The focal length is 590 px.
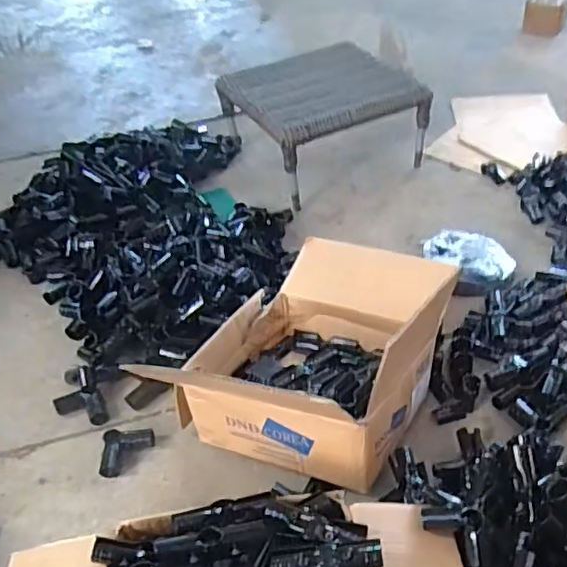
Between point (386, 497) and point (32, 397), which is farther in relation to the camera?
point (32, 397)

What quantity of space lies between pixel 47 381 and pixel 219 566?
673 mm

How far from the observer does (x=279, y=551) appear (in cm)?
65.8

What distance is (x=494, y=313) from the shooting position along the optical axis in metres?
1.167

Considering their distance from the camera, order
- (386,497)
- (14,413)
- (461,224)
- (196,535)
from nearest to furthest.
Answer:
(196,535) < (386,497) < (14,413) < (461,224)

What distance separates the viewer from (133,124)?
2130 millimetres

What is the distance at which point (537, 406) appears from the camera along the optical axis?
983 millimetres

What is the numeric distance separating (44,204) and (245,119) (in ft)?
2.038

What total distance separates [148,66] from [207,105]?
35.1 centimetres

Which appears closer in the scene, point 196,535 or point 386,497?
point 196,535

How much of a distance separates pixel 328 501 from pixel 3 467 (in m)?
0.603

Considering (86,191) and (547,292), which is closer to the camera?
(547,292)

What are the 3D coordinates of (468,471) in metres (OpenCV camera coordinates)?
(0.268, 0.272, 0.804)

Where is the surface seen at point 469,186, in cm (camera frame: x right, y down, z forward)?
(49.3, -24.2, 160.9)

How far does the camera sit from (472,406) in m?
1.009

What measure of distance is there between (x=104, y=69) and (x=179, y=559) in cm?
212.6

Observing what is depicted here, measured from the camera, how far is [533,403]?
3.241ft

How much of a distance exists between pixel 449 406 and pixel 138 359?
1.921 feet

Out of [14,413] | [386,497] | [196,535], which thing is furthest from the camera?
[14,413]

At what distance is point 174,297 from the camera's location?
3.794ft

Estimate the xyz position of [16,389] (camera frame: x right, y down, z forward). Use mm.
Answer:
(-499, 209, 1151)

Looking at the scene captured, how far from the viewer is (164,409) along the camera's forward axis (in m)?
1.082

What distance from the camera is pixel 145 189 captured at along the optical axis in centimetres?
161.9
